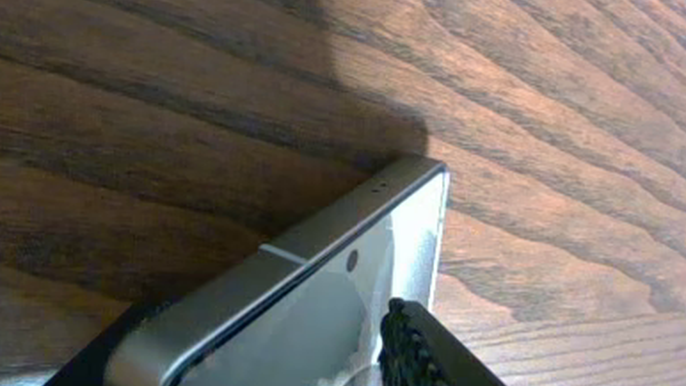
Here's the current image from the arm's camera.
the phone located at 246,370 lateral offset - 0.3cm left
